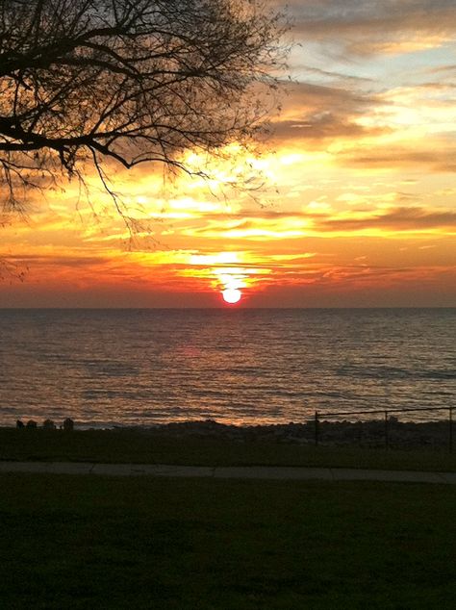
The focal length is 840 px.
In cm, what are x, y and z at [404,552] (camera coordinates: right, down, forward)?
(181, 254, 867)

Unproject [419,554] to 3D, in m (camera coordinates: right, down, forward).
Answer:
(1.96, 2.55, 8.62)

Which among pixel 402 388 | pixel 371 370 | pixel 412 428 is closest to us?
pixel 412 428

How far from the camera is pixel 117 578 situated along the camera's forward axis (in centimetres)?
752

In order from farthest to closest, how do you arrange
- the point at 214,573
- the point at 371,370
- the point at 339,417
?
the point at 371,370, the point at 339,417, the point at 214,573

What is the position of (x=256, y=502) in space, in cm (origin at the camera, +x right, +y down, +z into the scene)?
(37, 261, 1114)

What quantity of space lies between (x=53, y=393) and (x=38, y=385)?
22.0 ft

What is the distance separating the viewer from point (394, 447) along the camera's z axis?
3181cm

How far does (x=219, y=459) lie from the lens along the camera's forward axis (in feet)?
52.3

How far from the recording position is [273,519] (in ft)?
33.0

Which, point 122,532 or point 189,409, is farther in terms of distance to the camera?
point 189,409

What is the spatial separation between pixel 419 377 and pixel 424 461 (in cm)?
5818

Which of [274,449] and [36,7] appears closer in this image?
[36,7]

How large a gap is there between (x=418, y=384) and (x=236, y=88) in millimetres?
56068

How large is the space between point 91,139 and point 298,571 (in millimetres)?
9019

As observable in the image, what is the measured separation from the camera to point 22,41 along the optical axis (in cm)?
1323

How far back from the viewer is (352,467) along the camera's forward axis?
610 inches

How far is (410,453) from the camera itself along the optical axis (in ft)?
63.1

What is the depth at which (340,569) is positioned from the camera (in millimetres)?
8008

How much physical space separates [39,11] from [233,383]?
55.7m

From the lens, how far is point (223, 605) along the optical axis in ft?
22.6

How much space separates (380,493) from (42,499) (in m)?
4.82

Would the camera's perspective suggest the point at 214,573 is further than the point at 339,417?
No
